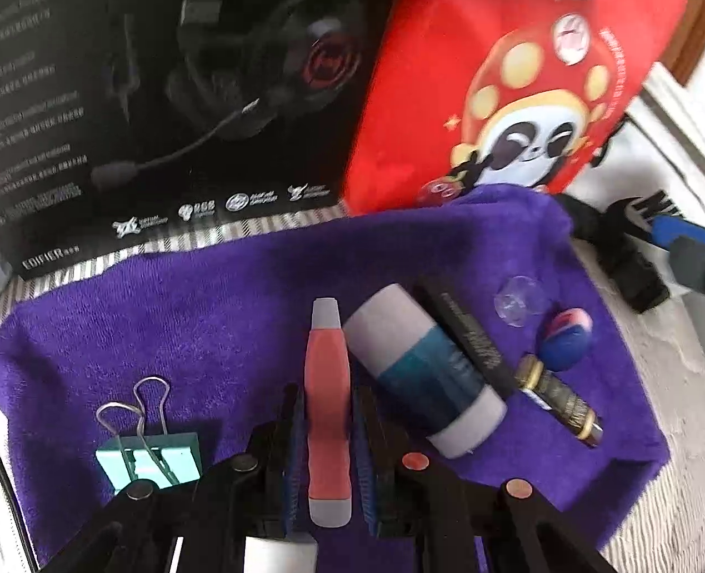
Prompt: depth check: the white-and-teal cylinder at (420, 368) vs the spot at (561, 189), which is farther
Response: The spot at (561, 189).

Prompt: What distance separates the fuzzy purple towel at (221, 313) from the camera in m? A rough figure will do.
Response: 0.15 meters.

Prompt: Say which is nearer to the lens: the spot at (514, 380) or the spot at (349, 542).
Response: The spot at (349, 542).

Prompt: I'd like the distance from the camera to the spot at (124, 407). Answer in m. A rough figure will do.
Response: 0.12 meters.

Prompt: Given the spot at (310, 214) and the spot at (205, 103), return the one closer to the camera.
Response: The spot at (205, 103).

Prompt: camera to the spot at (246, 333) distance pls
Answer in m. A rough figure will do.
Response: 0.15 meters.

